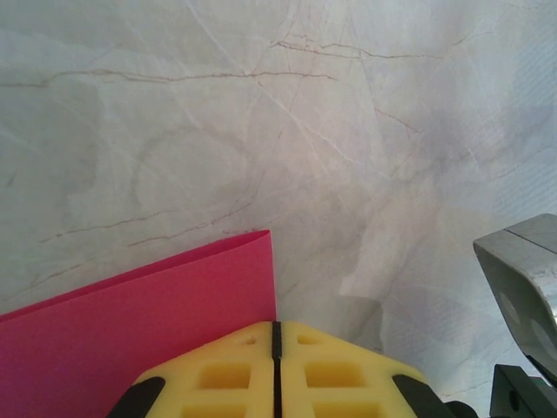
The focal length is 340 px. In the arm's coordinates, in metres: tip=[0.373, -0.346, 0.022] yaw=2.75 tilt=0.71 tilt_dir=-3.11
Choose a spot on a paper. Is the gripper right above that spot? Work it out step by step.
Paper: pixel (74, 348)
Spot straight below the gripper: (271, 335)
Offset right in the picture ≈ -0.047 m
Offset up in the picture ≈ 0.014 m, ignoring height (the point only appears below the landing spot because of the viewpoint)
Picture right, in the arm's axes = (cos(yaw), sin(yaw)) = (cos(2.75), sin(2.75)) = (-0.924, 0.382)
Picture up, in the arm's axes = (-sin(yaw), cos(yaw)) = (-0.382, -0.924)
Move = offset right × picture right + offset up × picture up = -0.047 × (-0.924, 0.382) + 0.014 × (-0.382, -0.924) = (0.038, -0.031) m
New position = tip + move = (0.373, -0.346) + (0.038, -0.031) = (0.411, -0.377) m
Length of the move = √(0.038² + (-0.031)²) = 0.049 m
Lined up (within 0.02 m)? 0.049 ≥ 0.02, so no
